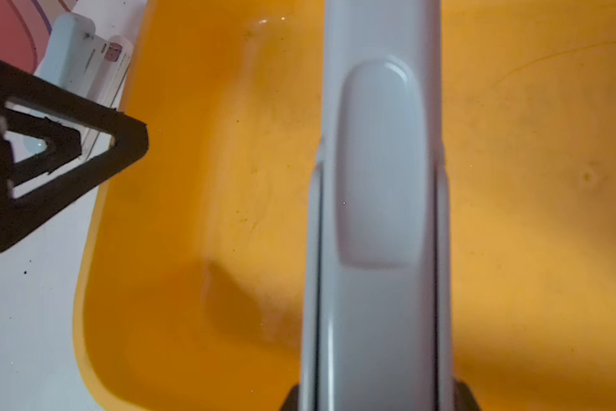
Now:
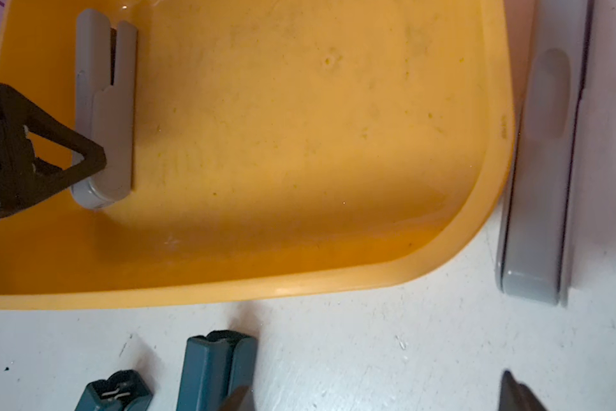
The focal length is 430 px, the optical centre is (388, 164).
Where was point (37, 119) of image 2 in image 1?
moved
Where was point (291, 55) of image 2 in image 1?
[524, 150]
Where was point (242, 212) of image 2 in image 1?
hidden
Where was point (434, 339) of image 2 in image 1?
out of view
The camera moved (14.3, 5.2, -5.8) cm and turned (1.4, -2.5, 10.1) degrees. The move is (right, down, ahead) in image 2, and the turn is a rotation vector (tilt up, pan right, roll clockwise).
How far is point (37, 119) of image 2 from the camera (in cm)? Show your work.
Match in image 1: it moved, so can't triangulate
Estimated depth ≈ 25.8 cm
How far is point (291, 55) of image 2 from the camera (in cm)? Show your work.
Match in image 1: (524, 150)
Lens distortion: small, but non-square pixels can throw off triangulation
Estimated depth ≈ 28.0 cm
